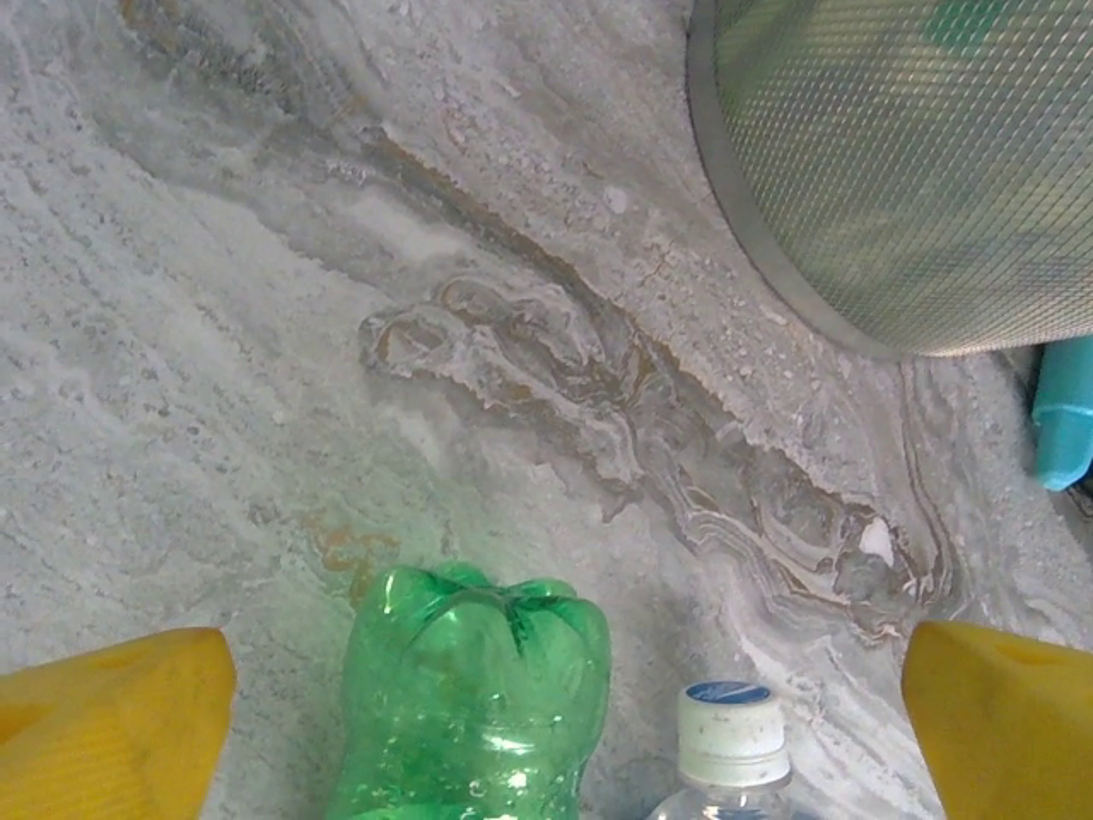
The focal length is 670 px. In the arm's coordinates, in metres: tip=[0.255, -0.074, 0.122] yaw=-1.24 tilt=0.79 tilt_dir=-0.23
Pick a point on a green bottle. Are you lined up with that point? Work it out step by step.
Green bottle: at (475, 682)
Spot straight below the gripper: (433, 622)
Gap right in the picture ≈ 0.008 m
Gap up in the picture ≈ -0.012 m
Picture right, in the arm's axes = (cos(yaw), sin(yaw)) = (cos(-1.24), sin(-1.24)) = (0.325, -0.946)
Picture up, in the arm's axes = (-sin(yaw), cos(yaw)) = (0.946, 0.325)
Move = gap right × picture right + gap up × picture up = 0.008 × (0.325, -0.946) + (-0.012) × (0.946, 0.325) = (-0.009, -0.011) m
New position = tip + move = (0.255, -0.074) + (-0.009, -0.011) = (0.246, -0.085) m
Length of the move = √((-0.009)² + (-0.011)²) = 0.014 m
Lined up (within 0.02 m)? 0.014 < 0.02, so yes
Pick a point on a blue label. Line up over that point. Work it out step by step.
Blue label: at (730, 692)
Spot straight below the gripper: (433, 622)
Gap right in the picture ≈ 0.098 m
Gap up in the picture ≈ -0.027 m
Picture right, in the arm's axes = (cos(yaw), sin(yaw)) = (cos(-1.24), sin(-1.24)) = (0.325, -0.946)
Picture up, in the arm's axes = (-sin(yaw), cos(yaw)) = (0.946, 0.325)
Move = gap right × picture right + gap up × picture up = 0.098 × (0.325, -0.946) + (-0.027) × (0.946, 0.325) = (0.006, -0.101) m
New position = tip + move = (0.255, -0.074) + (0.006, -0.101) = (0.261, -0.175) m
Length of the move = √(0.006² + (-0.101)²) = 0.101 m
Lined up before moving (within 0.02 m)? 0.101 ≥ 0.02, so no
